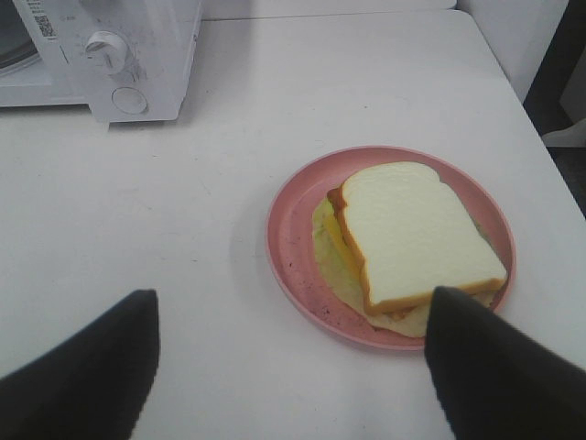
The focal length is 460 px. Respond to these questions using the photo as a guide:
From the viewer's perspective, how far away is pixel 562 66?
5.543ft

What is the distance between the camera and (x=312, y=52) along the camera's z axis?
2.067 ft

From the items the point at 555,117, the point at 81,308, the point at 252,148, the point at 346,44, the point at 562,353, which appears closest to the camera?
the point at 562,353

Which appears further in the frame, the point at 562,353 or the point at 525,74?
the point at 525,74

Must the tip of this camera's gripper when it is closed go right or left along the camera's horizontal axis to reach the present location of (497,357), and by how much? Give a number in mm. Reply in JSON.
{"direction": "right", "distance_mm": 38}

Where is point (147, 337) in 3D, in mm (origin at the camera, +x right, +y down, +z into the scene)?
(-34, 32, 109)

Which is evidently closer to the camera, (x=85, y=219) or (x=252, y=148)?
(x=85, y=219)

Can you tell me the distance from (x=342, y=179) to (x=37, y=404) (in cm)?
40.1

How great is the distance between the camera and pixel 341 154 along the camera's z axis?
45.4 cm

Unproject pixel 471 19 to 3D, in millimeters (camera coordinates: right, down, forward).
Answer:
(260, -266, 675)

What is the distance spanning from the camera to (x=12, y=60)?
50.8 cm

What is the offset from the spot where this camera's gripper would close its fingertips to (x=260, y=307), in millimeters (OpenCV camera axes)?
(-27, 57, 261)

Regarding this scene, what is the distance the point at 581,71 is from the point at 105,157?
1.519 meters

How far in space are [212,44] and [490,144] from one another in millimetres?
395

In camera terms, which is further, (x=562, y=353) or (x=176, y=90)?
(x=176, y=90)

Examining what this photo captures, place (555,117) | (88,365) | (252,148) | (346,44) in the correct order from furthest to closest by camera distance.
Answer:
1. (555,117)
2. (346,44)
3. (252,148)
4. (88,365)

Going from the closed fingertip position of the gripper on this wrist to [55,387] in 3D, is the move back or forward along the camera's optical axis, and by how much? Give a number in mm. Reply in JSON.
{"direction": "back", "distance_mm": 47}

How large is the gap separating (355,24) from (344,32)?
0.089 ft

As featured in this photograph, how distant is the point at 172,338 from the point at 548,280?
31.7 cm

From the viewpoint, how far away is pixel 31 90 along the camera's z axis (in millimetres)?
489

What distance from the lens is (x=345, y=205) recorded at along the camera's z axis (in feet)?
1.267

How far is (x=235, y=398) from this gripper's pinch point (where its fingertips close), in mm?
246

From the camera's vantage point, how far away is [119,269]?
1.349 ft

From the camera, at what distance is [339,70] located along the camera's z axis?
60.3cm

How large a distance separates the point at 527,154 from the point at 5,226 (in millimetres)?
538

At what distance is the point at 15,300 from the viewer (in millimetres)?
396

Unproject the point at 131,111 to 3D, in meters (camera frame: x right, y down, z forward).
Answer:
(-0.179, -0.100, 0.508)
